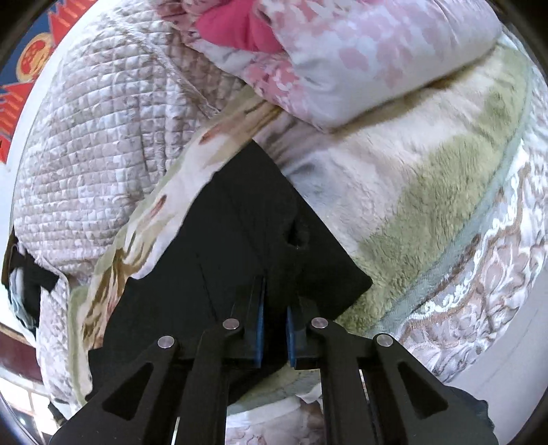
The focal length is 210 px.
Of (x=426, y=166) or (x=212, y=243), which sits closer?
(x=426, y=166)

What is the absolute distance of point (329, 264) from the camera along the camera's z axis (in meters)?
0.125

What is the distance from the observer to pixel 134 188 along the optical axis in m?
0.444

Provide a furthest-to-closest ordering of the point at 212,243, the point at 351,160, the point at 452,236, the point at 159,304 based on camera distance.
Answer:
the point at 159,304 → the point at 212,243 → the point at 351,160 → the point at 452,236

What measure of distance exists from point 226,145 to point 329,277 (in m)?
0.260

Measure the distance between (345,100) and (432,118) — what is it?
8.2 centimetres

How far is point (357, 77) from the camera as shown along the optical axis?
114mm

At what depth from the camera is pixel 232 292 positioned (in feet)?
0.485

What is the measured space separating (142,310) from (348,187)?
0.282 metres

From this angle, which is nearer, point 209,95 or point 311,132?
point 311,132

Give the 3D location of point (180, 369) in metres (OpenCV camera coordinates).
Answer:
(-0.035, 0.052, 0.061)

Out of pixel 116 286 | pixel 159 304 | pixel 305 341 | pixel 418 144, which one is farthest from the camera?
pixel 116 286

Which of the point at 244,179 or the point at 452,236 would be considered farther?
the point at 244,179

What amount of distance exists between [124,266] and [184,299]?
1.086 ft

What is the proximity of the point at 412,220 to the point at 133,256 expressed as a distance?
44.9 cm

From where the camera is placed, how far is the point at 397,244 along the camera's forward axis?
0.118m

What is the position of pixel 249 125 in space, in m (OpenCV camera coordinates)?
(-0.037, -0.166, 0.305)

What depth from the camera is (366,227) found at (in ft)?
0.438

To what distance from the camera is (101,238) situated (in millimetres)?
479

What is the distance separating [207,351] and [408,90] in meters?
0.236

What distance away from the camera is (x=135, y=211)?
43.9cm

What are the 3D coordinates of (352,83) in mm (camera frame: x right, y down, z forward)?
(59, -108, 120)

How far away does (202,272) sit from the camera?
0.580ft
